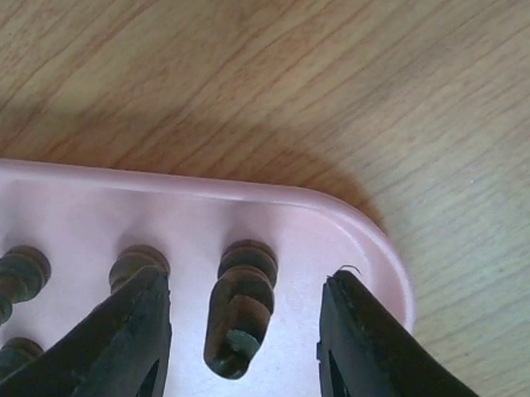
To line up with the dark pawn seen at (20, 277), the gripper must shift left.
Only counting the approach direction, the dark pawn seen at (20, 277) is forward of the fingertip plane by 27 mm.
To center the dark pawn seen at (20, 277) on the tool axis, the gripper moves 65 mm left and 22 mm down.
